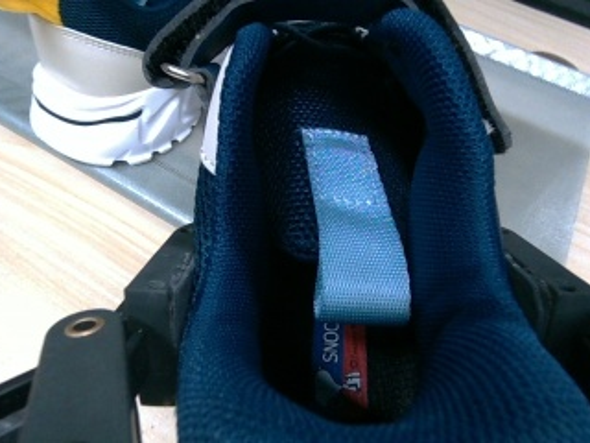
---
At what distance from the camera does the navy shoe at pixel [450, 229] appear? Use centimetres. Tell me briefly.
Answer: The depth is 7.3 cm.
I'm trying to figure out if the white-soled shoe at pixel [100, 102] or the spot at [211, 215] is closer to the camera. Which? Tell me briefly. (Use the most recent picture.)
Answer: The spot at [211, 215] is closer.
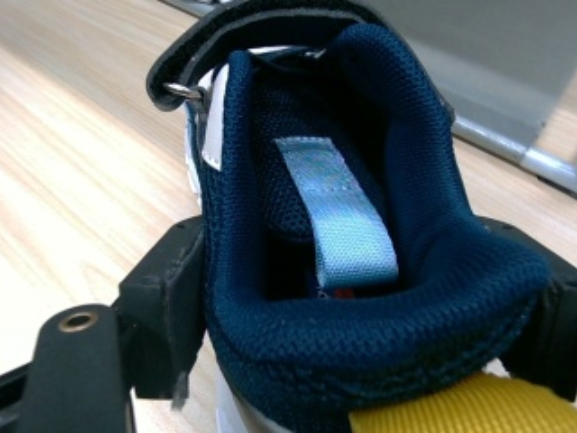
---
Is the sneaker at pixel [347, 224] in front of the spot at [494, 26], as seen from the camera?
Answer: yes
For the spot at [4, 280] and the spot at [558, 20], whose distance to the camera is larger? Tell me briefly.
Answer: I'd go with the spot at [558, 20].
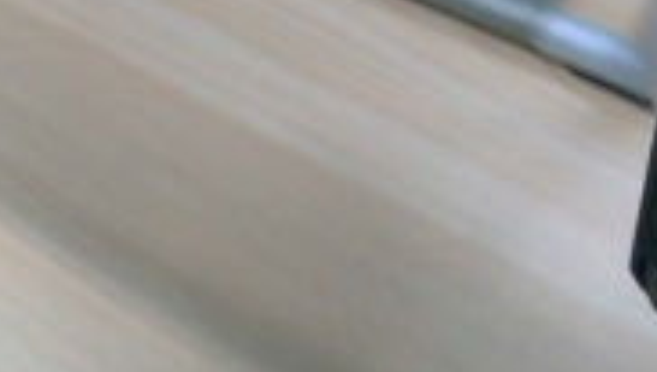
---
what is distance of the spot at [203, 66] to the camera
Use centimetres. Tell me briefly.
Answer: Its depth is about 20.5 cm.
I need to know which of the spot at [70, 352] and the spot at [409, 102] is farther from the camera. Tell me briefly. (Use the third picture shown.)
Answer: That would be the spot at [409, 102].
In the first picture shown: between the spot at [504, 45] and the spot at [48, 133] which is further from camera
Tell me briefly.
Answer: The more distant is the spot at [504, 45].
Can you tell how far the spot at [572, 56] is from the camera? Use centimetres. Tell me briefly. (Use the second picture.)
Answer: That's 25.0 cm.
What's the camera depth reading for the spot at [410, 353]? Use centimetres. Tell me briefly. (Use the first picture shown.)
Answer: The spot at [410, 353] sits about 8.0 cm away.
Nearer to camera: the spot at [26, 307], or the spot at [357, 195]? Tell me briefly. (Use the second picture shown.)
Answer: Should be the spot at [357, 195].
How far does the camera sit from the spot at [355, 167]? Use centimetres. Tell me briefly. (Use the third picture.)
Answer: Close to 19.7 cm.
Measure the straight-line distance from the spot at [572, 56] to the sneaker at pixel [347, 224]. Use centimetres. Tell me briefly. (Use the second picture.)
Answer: ~26.3 cm
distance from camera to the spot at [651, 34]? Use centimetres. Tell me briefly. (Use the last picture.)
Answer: Close to 20.1 cm.
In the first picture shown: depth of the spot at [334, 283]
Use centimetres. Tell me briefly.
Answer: Maybe 7.6 cm.
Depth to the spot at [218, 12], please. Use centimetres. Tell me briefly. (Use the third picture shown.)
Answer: 21.2 cm, roughly.
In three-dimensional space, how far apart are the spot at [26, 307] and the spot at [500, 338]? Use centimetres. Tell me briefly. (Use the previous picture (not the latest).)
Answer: roughly 19.4 cm
